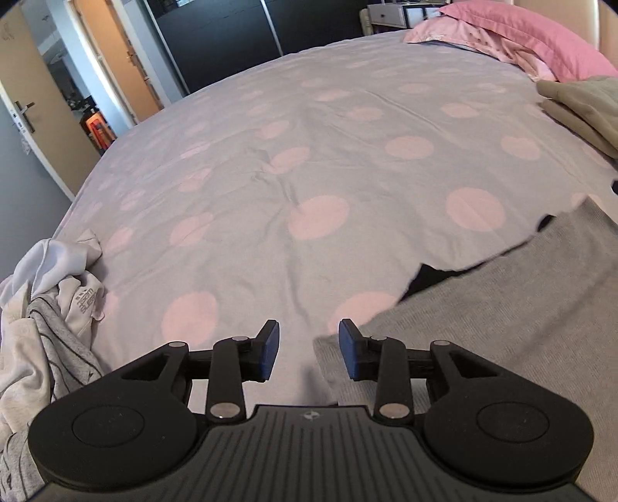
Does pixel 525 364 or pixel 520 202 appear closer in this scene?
pixel 525 364

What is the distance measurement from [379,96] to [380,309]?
1.539 ft

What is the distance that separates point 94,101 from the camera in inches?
68.49

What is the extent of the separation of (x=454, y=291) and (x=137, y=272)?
38.5 centimetres

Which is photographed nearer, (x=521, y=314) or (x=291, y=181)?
(x=521, y=314)

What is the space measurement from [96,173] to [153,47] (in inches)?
44.05

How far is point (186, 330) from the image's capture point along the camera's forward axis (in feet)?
0.89

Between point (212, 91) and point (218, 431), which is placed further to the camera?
point (212, 91)

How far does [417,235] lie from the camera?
279 mm

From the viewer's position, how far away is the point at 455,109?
42.9 centimetres

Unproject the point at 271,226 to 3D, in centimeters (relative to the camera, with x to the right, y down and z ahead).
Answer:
(-4.7, -3.6, 33.7)

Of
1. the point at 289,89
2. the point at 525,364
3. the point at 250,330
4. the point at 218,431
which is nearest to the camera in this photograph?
the point at 218,431

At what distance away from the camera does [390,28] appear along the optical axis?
123.4 cm

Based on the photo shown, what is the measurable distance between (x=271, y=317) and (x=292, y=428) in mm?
210

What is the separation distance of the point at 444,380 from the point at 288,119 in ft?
1.83

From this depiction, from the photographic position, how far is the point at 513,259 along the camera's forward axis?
214 mm

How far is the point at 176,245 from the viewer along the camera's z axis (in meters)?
0.36

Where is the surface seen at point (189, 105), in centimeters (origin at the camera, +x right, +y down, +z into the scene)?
(-42.6, -52.6, 84.3)

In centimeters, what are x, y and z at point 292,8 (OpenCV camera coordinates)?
(-12.1, -160.8, 135.1)

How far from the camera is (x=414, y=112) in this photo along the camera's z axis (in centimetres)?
44.5

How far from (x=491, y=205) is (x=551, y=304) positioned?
143 millimetres

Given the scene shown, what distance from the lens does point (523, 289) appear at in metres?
0.20

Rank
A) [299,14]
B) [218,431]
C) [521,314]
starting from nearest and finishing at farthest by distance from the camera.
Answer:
[218,431]
[521,314]
[299,14]
